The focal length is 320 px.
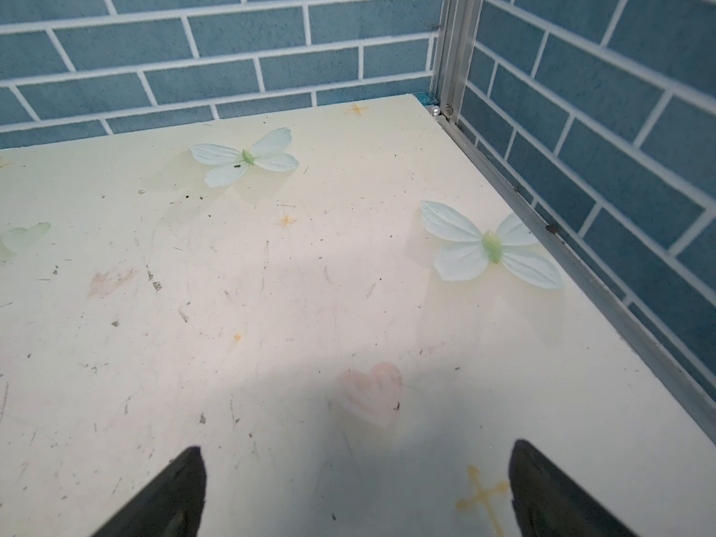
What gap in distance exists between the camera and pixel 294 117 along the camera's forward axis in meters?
0.383

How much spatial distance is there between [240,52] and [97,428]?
362 millimetres

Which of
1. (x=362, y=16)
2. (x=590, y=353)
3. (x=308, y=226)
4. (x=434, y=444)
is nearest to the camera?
(x=434, y=444)

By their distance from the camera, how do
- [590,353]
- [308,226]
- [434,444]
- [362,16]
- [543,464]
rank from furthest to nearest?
[362,16] → [308,226] → [590,353] → [434,444] → [543,464]

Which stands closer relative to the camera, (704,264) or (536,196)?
(704,264)

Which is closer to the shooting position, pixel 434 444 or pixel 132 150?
pixel 434 444

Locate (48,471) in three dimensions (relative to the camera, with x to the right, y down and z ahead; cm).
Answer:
(-15.1, 9.3, 14.9)

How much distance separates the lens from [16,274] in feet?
0.760

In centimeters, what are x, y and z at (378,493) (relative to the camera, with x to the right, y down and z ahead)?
(0.9, 9.7, 14.4)

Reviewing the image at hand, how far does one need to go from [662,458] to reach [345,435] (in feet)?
0.502

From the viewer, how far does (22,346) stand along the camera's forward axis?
7.60 inches

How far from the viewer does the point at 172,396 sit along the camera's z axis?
0.172 meters

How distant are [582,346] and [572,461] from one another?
0.066 metres

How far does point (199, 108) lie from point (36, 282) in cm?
25.2

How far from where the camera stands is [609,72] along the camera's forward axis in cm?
24.7

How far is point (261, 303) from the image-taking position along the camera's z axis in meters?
0.212

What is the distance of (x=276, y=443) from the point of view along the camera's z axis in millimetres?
157

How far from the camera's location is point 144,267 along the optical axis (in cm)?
23.4

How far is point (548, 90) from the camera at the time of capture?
303 millimetres

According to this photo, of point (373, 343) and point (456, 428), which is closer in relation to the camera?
point (456, 428)

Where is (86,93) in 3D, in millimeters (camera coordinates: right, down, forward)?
(-302, -181, 350)

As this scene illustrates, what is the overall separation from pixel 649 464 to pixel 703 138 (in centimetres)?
18.1

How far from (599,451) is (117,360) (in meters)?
0.266
